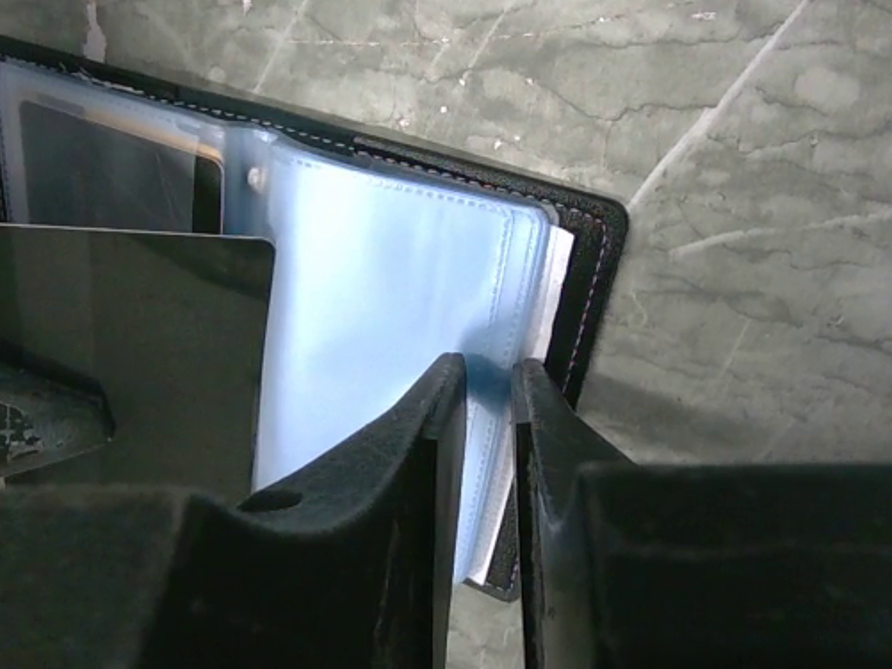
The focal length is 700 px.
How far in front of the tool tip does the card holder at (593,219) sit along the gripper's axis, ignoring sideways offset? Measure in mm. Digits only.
15
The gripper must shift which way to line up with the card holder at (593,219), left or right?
right
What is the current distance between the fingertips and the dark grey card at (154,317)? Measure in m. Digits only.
0.079
